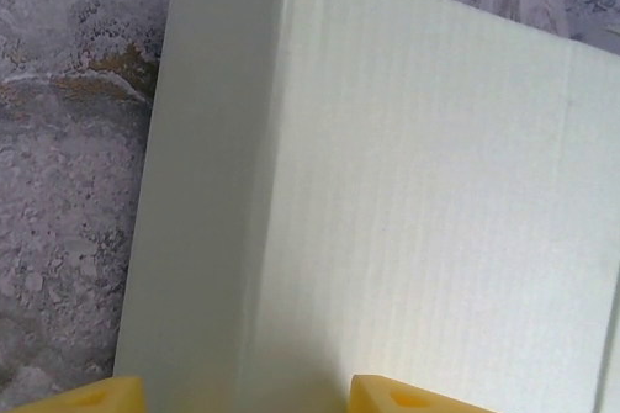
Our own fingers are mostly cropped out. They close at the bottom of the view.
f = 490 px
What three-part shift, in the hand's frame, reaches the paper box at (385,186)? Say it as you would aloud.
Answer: three centimetres to the right, four centimetres up, two centimetres forward
